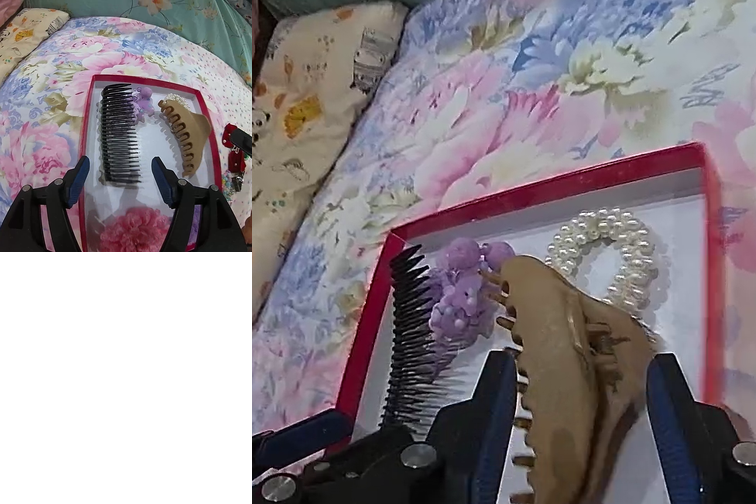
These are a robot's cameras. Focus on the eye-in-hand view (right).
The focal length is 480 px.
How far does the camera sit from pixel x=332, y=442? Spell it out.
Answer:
twenty-four centimetres
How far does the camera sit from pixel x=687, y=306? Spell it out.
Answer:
eighteen centimetres
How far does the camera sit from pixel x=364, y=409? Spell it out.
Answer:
twenty-seven centimetres
